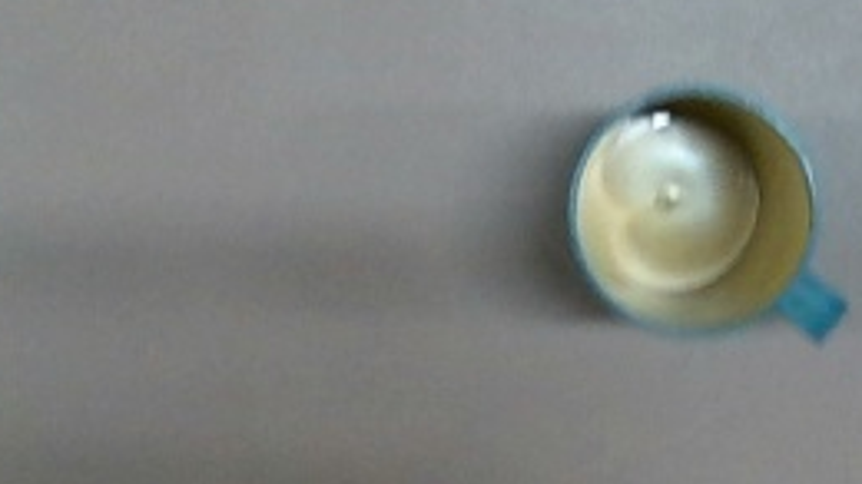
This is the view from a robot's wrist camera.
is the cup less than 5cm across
nope

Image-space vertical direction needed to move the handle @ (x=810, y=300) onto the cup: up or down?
up

